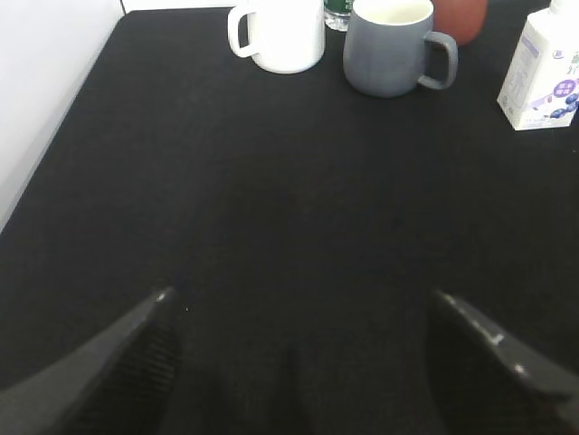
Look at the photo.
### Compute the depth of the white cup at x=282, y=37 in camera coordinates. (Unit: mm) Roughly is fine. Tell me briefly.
479 mm from the camera.

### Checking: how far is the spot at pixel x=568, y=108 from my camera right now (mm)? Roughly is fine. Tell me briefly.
422 mm or so.

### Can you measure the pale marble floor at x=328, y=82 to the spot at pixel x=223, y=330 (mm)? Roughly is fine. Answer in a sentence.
I can't find the pale marble floor in this picture.

